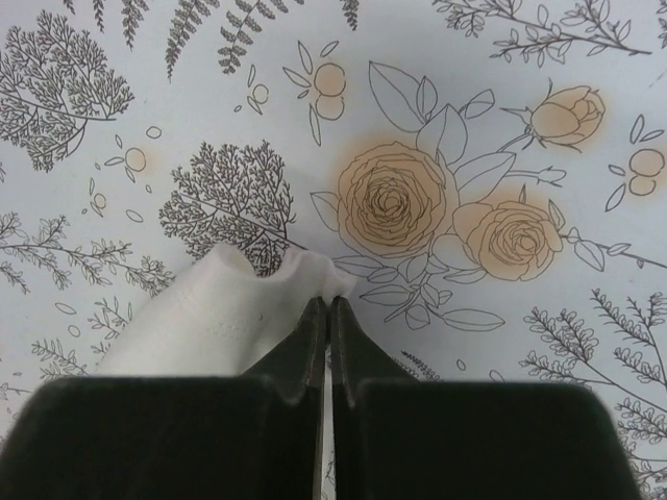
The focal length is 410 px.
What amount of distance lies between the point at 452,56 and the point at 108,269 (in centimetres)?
15.6

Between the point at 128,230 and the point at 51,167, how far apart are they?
42mm

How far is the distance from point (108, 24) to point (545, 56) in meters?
0.146

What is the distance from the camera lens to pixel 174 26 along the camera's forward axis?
0.455 ft

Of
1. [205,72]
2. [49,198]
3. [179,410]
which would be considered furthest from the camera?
[49,198]

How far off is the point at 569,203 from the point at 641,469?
0.099 m

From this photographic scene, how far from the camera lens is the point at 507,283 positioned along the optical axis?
0.136 metres

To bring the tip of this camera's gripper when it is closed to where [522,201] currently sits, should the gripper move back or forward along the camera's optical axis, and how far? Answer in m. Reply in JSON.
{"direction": "back", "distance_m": 0.022}

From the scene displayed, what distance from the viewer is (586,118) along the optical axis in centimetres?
11.7

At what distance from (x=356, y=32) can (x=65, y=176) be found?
0.130 m

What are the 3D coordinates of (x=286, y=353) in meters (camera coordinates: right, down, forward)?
(-0.011, 0.022, 0.091)

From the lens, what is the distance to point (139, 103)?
0.150m

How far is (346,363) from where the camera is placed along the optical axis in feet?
0.284

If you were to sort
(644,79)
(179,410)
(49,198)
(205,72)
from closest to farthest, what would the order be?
(179,410), (644,79), (205,72), (49,198)

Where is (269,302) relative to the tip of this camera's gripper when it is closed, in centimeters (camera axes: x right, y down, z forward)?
(-2.3, -0.1, 0.5)

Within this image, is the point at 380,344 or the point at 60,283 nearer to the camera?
the point at 380,344

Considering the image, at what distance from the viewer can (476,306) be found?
140 mm

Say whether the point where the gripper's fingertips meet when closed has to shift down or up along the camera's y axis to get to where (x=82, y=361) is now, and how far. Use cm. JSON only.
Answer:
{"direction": "down", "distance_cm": 3.2}

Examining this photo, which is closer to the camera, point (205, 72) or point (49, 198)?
point (205, 72)

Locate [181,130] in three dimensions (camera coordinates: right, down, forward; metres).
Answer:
(-0.055, -0.045, 0.148)

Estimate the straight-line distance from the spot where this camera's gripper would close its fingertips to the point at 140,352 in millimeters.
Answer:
85

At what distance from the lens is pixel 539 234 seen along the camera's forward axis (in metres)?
0.129

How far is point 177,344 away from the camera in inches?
6.42

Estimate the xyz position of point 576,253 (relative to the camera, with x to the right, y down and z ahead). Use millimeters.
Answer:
(76, 0, 128)

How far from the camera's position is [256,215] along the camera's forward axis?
15.1 cm

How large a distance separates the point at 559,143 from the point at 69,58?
174 mm

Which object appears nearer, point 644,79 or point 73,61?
point 644,79
